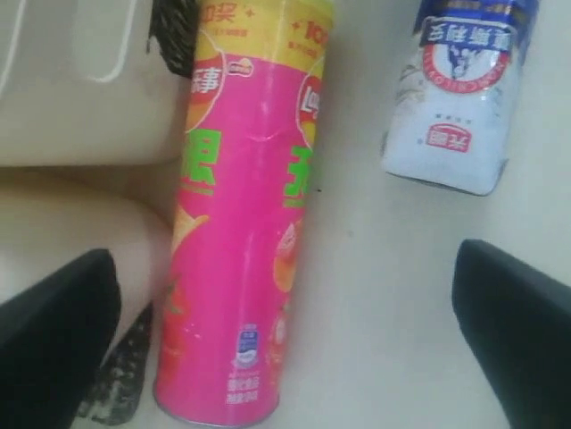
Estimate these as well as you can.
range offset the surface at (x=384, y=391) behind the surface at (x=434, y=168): 4.8 cm
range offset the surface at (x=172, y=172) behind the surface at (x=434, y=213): 5.6 cm
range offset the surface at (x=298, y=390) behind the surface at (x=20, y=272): 8.4 cm
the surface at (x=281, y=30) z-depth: 19.6 cm
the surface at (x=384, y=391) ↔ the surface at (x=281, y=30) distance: 19.1 cm
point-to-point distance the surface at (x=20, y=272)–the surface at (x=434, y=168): 17.2 cm
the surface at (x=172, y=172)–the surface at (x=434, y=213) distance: 16.3 cm
